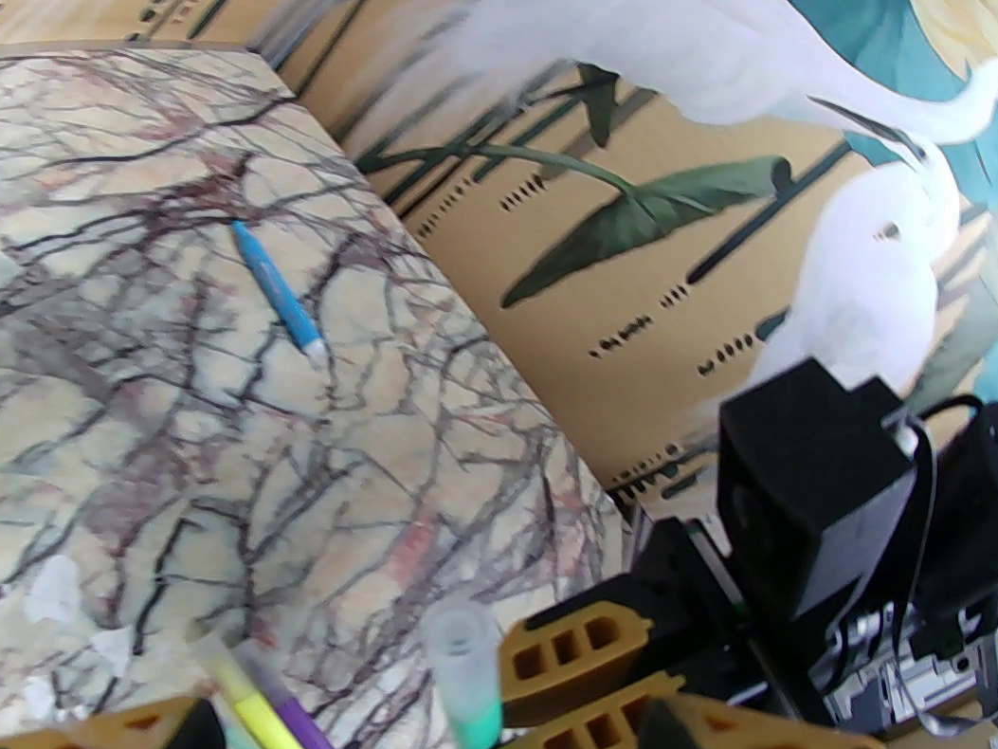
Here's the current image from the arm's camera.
In pixel coordinates where y counts downward from the top row, which of the pen cap at column 462, row 633 or the blue pen at column 301, row 330 has the larger y value?
Answer: The pen cap
To widen the gap between the pen cap at column 462, row 633 and the purple pen at column 293, row 714, which way in the picture should the pen cap at column 462, row 633 be slid, left or right?
Answer: Right
If I poke the left side of the purple pen at column 293, row 714, as seen in the image, does it move closer to the pen cap at column 462, row 633?
Answer: Yes
Should the camera swing right or left to bring the blue pen at column 301, row 330 toward the centre of the view?
Answer: Left
Suppose the picture is rotated 360 degrees. Which side of the gripper would the blue pen at column 301, row 330 then be on, right or left?
Answer: Left
Suppose scene points in front of the lens get negative z values. Which object's z is the minimum of the two, the purple pen at column 293, row 714 or the blue pen at column 301, row 330?
Answer: The blue pen
